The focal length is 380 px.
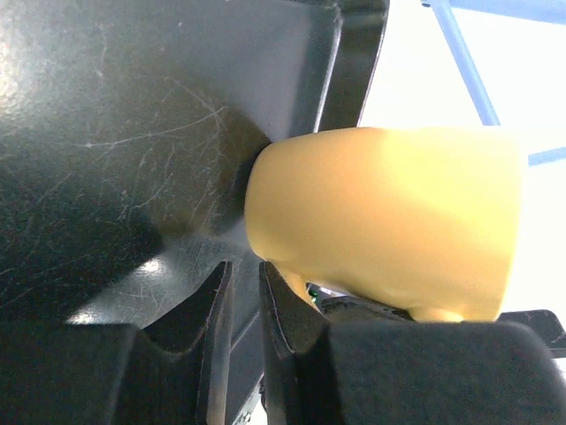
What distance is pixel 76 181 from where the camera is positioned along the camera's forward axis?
83mm

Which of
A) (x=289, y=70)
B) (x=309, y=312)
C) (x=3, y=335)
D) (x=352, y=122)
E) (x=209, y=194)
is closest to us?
(x=3, y=335)

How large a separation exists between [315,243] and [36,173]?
0.356 ft

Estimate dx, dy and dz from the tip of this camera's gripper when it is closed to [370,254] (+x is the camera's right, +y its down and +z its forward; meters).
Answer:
(0.048, -0.004, 0.001)

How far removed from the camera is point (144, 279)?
0.125 meters

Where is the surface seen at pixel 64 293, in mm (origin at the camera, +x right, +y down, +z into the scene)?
(-55, 20, 91)

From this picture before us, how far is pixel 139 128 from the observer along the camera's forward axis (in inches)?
3.80

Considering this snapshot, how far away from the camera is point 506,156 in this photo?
0.441 feet

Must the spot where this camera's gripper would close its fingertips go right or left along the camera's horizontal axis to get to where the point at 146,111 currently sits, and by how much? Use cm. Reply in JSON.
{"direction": "left", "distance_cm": 2.1}

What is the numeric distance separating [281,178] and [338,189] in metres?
0.027

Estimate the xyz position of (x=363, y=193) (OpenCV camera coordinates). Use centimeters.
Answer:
(3.1, -0.7, 15.0)

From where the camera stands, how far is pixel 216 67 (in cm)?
12.0

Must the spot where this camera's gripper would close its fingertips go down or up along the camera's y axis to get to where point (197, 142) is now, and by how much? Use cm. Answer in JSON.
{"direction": "up", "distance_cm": 4.4}

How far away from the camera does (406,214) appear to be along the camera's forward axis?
142mm

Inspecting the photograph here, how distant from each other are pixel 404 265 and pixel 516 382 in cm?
11.5

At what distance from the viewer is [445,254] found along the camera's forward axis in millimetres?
137

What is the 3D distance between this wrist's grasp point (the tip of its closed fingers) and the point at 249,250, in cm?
7.1

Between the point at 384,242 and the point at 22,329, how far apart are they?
0.425 feet

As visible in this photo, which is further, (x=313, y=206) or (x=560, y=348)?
(x=560, y=348)

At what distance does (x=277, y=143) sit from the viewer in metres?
0.181

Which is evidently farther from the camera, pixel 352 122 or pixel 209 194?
pixel 352 122

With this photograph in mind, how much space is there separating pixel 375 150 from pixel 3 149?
125 mm

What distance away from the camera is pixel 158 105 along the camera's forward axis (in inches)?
3.95

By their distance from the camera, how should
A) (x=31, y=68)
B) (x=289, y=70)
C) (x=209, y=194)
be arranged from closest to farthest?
(x=31, y=68)
(x=209, y=194)
(x=289, y=70)

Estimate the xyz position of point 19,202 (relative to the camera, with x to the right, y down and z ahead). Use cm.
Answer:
(-5.2, -0.2, 7.1)

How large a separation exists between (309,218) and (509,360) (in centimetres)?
12.5
